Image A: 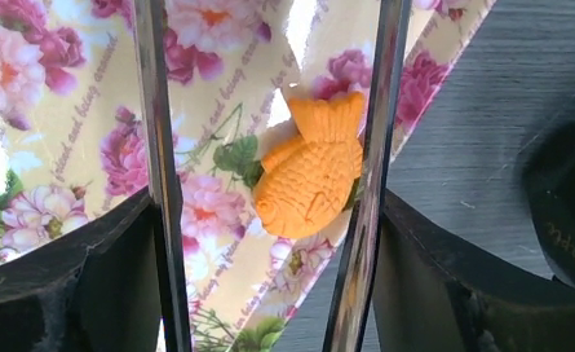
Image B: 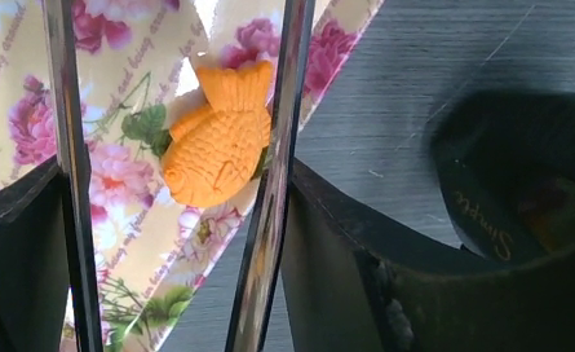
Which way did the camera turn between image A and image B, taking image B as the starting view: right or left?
left
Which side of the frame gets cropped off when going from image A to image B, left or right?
left
